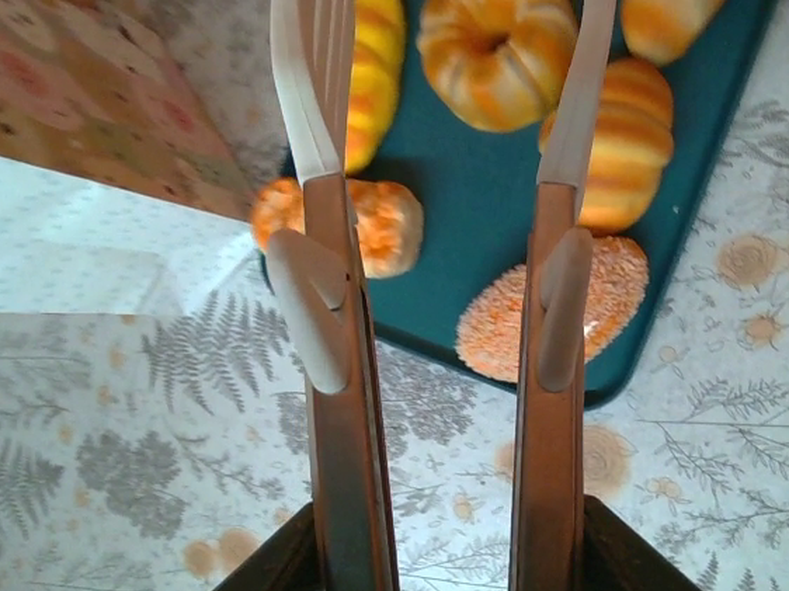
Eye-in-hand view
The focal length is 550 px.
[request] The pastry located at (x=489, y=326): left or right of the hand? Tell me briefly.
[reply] Hmm, right.
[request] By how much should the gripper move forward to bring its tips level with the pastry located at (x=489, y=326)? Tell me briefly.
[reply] Looks like 19.4 centimeters.
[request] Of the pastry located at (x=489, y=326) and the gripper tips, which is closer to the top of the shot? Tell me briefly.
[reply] The pastry located at (x=489, y=326) is nearer the top of the shot than the gripper tips.
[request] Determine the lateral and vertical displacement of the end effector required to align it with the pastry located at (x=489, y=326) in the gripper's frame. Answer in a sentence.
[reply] It's 2.3 centimeters to the right and 5.3 centimeters down in the gripper's frame.
